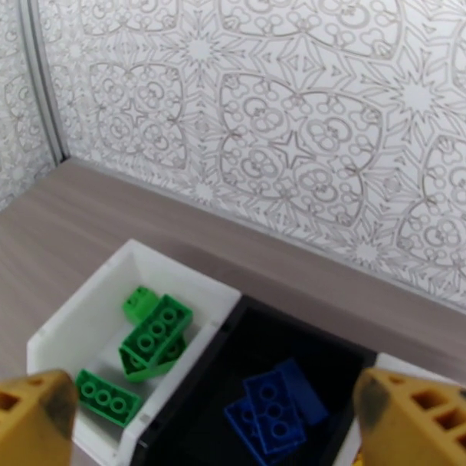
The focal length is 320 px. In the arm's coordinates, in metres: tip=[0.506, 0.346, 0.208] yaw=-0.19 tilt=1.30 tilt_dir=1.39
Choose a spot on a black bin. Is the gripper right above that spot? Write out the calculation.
Black bin: at (314, 336)
Going straight down, the gripper lands at: (231, 460)
Error right in the image ≈ 0.065 m
Error up in the image ≈ 0.082 m
Image right, in the arm's axes = (cos(yaw), sin(yaw)) = (cos(-0.19), sin(-0.19)) = (0.982, -0.189)
Image up, in the arm's axes = (-sin(yaw), cos(yaw)) = (0.189, 0.982)
Move = error right × image right + error up × image up = 0.065 × (0.982, -0.189) + 0.082 × (0.189, 0.982) = (0.079, 0.068) m
New position = tip + move = (0.506, 0.346) + (0.079, 0.068) = (0.585, 0.414) m
Distance to move = √(0.079² + 0.068²) = 0.104 m
Lined up (within 0.02 m)? 0.104 ≥ 0.02, so no
